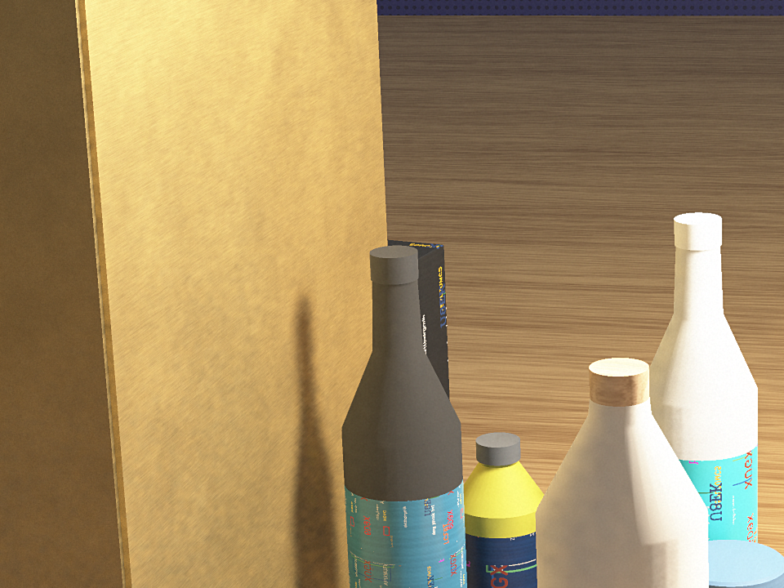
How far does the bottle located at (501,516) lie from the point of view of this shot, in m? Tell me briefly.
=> About 1.53 m.
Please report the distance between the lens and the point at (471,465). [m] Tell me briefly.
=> 1.92 m or so.
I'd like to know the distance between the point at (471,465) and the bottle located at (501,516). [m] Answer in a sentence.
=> They're about 0.39 m apart.
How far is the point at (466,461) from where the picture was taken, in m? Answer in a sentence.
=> That's 1.93 m.
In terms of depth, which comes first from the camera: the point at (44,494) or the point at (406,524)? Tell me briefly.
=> The point at (44,494), by the look of it.
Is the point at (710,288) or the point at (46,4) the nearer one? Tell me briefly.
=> The point at (46,4).
